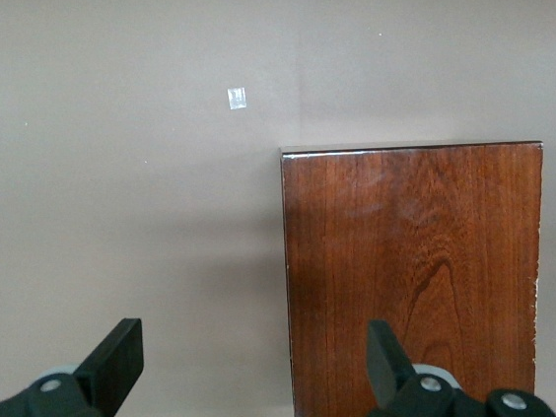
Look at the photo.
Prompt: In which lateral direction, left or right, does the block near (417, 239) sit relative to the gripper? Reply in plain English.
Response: Relative to the end effector, the block near (417, 239) falls on the right.

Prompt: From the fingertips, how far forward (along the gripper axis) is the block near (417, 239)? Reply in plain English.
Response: Only counting the approach direction, the block near (417, 239) is forward of the fingertip plane by 0.214 m.

